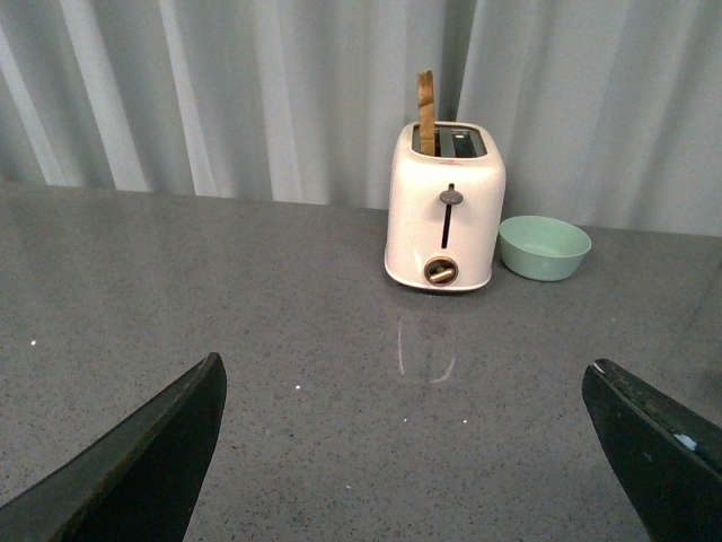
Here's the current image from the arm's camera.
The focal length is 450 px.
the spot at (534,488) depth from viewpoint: 338 millimeters
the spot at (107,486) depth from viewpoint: 62 millimeters
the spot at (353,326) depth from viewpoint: 506 millimeters
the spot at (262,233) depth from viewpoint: 706 millimeters
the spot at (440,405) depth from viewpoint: 408 millimeters
